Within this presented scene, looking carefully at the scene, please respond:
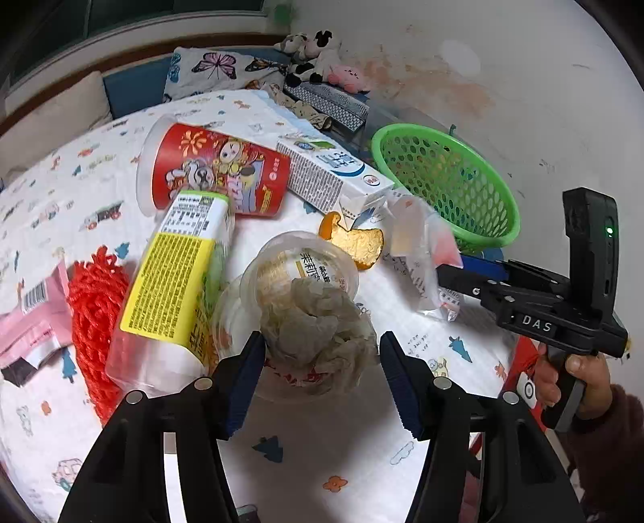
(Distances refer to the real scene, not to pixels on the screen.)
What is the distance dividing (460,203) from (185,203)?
0.494 meters

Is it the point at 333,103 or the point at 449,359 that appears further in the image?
the point at 333,103

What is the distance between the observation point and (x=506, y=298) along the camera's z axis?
0.124 meters

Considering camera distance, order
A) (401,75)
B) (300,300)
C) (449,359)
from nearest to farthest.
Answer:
(300,300), (449,359), (401,75)

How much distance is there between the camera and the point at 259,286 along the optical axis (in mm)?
121

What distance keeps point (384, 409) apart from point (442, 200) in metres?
0.468

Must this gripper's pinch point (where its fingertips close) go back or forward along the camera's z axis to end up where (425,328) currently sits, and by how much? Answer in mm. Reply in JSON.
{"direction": "forward", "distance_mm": 59}

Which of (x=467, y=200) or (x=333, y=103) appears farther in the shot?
(x=333, y=103)

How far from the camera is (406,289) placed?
0.679ft

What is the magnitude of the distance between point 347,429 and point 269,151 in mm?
209

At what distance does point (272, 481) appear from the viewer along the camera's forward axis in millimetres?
105

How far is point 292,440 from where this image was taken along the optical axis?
12.3 cm

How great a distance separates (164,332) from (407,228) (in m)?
0.160

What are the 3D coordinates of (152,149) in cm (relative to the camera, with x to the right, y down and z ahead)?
(-12.0, -8.9, 13.0)

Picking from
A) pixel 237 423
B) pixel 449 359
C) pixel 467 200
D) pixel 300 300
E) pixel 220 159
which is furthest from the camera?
pixel 467 200

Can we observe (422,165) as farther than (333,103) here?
No

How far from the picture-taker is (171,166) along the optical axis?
0.461 feet

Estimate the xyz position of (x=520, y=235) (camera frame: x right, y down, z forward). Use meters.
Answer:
(0.813, -0.157, 0.758)

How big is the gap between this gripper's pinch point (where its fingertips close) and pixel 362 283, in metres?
0.081

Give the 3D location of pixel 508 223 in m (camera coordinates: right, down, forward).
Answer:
(0.299, -0.080, 0.306)

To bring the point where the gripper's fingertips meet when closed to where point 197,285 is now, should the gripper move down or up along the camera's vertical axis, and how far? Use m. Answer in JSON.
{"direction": "up", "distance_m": 0.029}

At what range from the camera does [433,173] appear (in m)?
0.445

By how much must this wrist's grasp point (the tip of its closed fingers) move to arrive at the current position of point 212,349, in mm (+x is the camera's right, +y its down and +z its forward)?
(-66, 12, 6)

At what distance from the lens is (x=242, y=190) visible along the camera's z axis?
0.559 ft

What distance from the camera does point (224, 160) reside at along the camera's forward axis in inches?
6.15

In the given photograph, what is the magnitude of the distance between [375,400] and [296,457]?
64mm

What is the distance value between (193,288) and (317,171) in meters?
0.145
